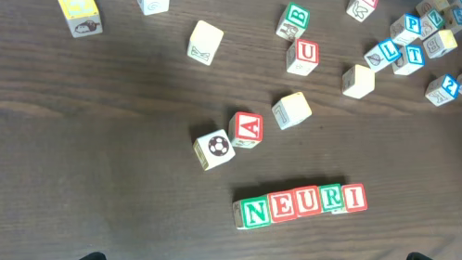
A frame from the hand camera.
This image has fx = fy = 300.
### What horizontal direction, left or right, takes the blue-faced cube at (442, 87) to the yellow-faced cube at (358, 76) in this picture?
left

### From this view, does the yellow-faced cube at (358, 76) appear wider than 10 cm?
no

